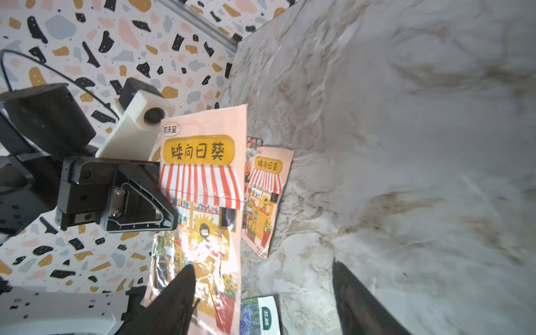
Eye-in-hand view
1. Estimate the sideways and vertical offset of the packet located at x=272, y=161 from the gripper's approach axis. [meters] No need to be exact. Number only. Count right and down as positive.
(0.01, 0.05)
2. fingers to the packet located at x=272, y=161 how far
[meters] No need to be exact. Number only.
0.25
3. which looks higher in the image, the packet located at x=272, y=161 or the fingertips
the packet located at x=272, y=161
